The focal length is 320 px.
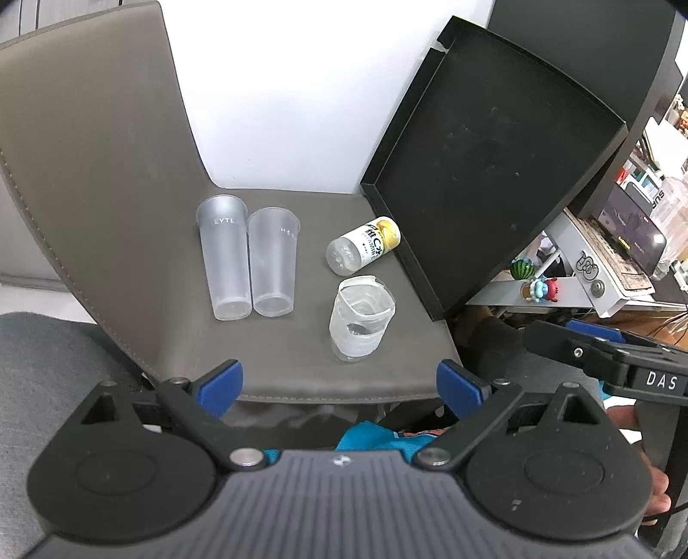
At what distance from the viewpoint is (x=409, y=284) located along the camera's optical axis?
1.766ft

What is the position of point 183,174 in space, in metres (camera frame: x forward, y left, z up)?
(0.443, 0.248, 0.182)

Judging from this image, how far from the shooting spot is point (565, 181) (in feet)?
0.981

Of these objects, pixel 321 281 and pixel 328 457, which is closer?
pixel 328 457

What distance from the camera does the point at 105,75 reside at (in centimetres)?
20.5

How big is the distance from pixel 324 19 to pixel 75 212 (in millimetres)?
448

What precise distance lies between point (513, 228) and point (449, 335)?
0.199 m

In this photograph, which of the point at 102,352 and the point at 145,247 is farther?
the point at 145,247

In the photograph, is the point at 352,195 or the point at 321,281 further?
the point at 352,195

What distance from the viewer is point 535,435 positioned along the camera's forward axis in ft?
0.201

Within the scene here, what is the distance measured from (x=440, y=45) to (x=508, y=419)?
1.907 feet

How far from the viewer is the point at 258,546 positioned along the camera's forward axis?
3.7cm

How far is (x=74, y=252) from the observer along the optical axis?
0.644 ft

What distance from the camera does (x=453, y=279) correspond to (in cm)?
48.9

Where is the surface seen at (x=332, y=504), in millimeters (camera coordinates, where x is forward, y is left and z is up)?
(48, 1, -38)

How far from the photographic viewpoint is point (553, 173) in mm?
314

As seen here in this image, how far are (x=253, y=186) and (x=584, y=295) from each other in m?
0.608

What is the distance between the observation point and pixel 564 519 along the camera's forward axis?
1.37 inches

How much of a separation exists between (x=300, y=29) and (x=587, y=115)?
0.430 metres

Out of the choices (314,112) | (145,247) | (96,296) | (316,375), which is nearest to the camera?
(96,296)

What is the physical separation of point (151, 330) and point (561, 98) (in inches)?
22.54

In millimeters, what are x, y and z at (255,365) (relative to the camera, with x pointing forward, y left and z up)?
(386, 106, -95)

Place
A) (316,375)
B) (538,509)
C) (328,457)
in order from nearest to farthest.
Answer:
(538,509) < (328,457) < (316,375)
